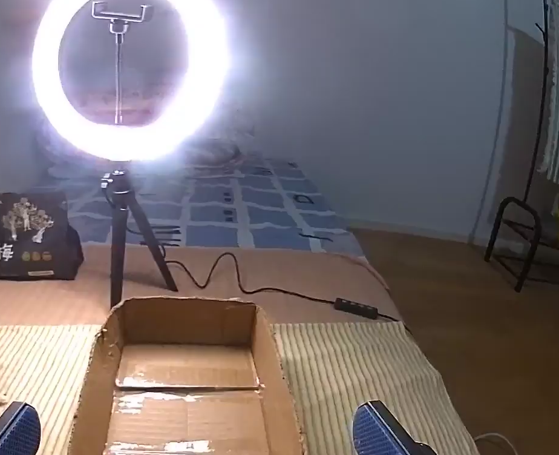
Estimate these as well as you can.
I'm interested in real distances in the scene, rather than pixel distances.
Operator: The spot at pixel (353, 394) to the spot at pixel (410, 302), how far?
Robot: 998 mm
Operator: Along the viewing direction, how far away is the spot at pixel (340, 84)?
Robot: 1673 mm
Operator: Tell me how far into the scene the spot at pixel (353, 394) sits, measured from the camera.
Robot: 383 mm
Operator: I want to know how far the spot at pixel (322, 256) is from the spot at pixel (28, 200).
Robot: 541 mm
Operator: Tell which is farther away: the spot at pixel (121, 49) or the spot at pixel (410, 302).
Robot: the spot at pixel (410, 302)
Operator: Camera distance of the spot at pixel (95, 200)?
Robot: 934 mm
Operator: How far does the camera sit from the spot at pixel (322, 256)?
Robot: 733 mm
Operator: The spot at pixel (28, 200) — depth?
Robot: 485 mm
